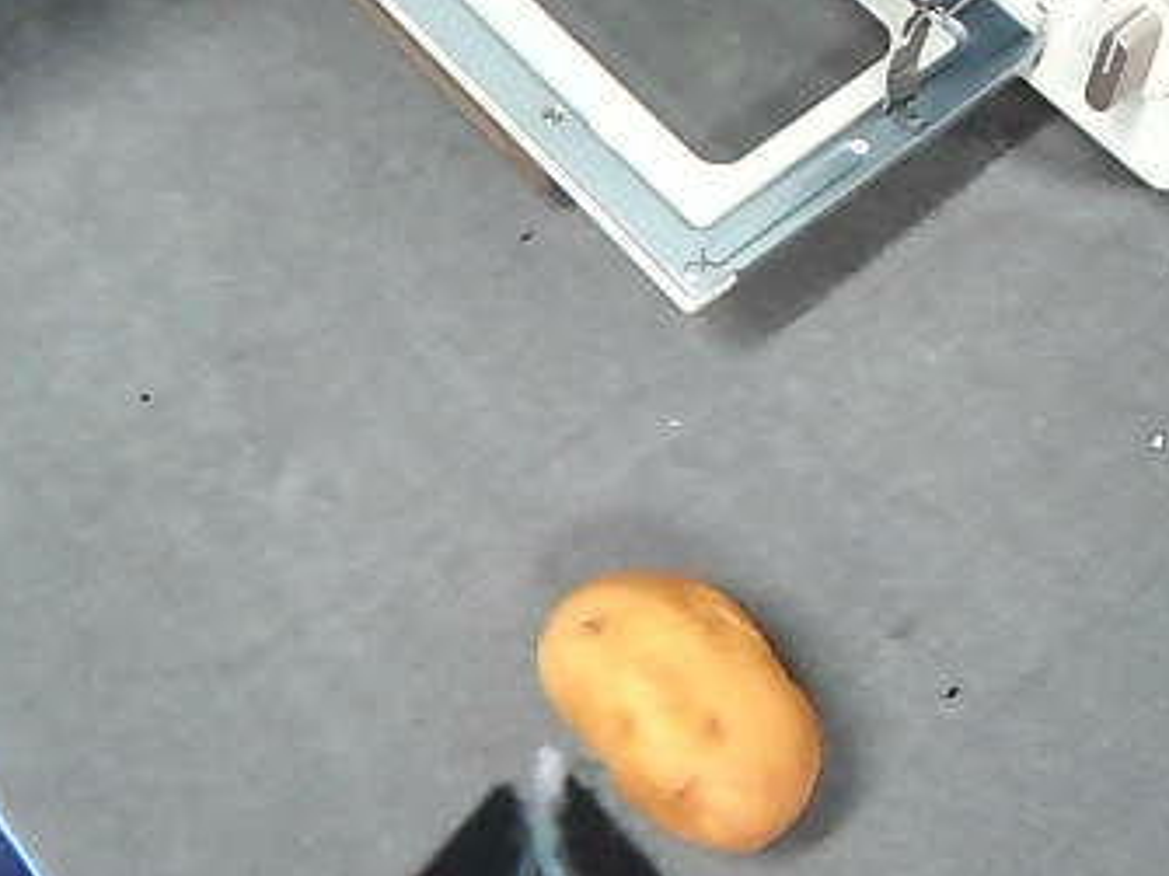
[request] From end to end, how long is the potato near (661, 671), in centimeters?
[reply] about 9.0 centimeters
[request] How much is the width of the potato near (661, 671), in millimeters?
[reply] about 58 millimeters
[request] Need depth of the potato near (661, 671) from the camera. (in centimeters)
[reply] about 44.1 centimeters
